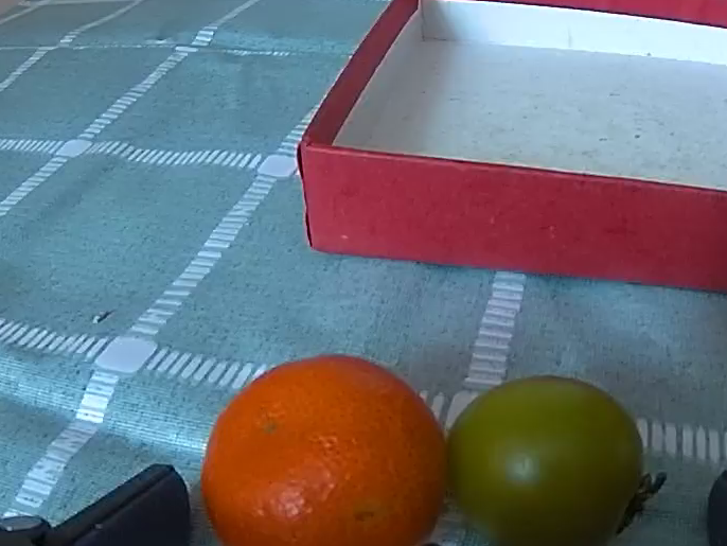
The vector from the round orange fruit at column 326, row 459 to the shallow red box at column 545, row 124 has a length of 19.4 cm.
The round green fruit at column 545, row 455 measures 3.5 cm across.
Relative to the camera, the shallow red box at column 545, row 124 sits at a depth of 28.6 cm.
